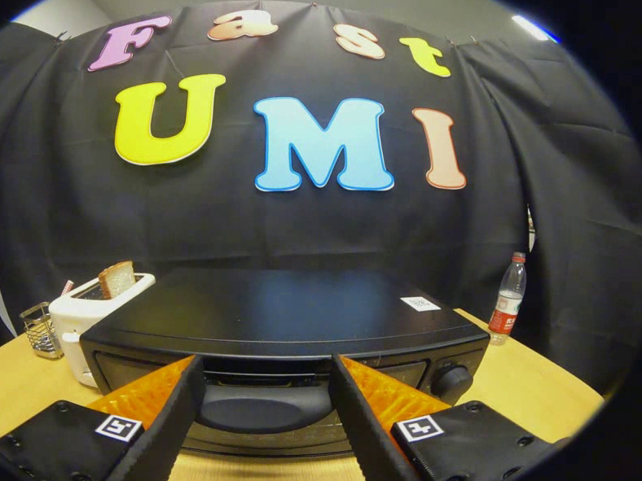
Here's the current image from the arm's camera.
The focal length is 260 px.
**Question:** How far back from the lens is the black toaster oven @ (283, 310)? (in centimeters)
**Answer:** About 21.0 centimeters.

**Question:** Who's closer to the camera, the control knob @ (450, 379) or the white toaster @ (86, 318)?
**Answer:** The control knob sits closer.

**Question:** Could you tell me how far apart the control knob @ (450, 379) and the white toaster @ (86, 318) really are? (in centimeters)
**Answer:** 36.5 centimeters

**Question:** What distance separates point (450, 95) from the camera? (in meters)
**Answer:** Roughly 0.679 meters from the viewpoint.

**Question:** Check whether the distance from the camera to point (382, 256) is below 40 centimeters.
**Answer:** No

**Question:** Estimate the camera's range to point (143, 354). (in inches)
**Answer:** Its depth is about 4.7 inches.

